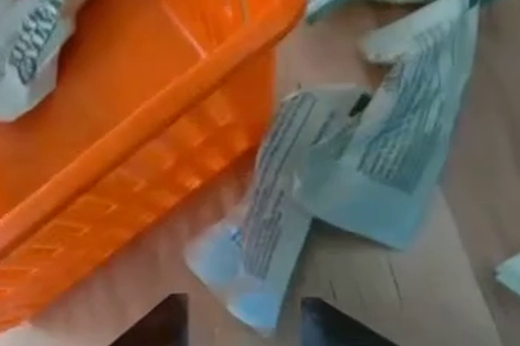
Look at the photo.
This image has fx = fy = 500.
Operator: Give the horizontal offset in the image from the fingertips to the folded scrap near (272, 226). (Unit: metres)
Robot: That's 0.005 meters to the right.
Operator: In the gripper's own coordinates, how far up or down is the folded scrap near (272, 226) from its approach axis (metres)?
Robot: 0.020 meters up in the tool frame.
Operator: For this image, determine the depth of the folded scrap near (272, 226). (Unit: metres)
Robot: Estimated at 0.112 meters.
